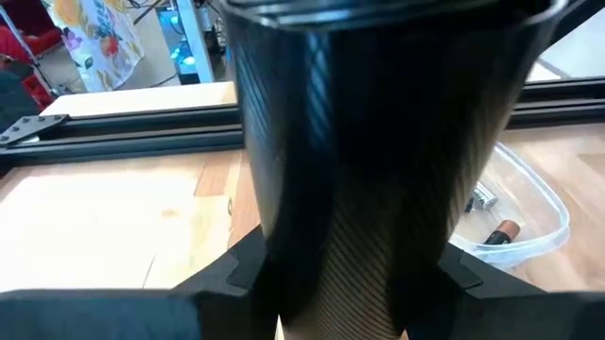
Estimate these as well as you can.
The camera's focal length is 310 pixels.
between point x=74, y=260 and point x=426, y=323 which is further from camera point x=74, y=260
between point x=544, y=77 and point x=197, y=25 which is further from camera point x=197, y=25
between point x=139, y=213 and point x=284, y=322 which is further from camera point x=139, y=213
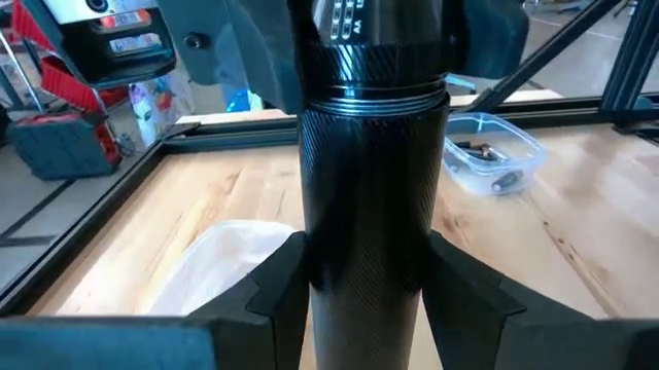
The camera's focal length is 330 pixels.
between point x=632, y=98 and point x=300, y=74 which is further from camera point x=632, y=98
between point x=438, y=44 and point x=609, y=185 which is further from camera point x=609, y=185
between point x=397, y=185 and point x=185, y=350 which is further from camera point x=397, y=185
